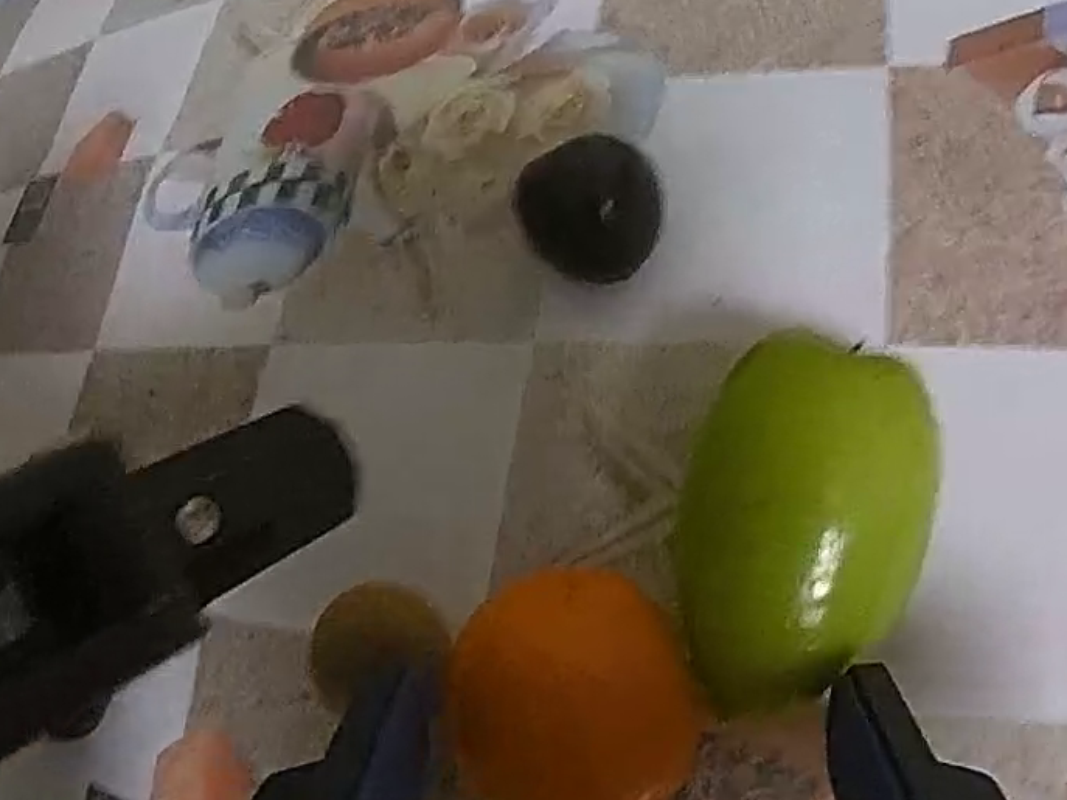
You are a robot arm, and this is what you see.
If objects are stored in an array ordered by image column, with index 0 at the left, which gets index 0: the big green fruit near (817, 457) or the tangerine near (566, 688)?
The tangerine
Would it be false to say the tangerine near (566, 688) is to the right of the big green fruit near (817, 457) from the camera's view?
Yes
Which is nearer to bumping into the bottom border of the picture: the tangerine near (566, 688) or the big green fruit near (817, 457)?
The tangerine
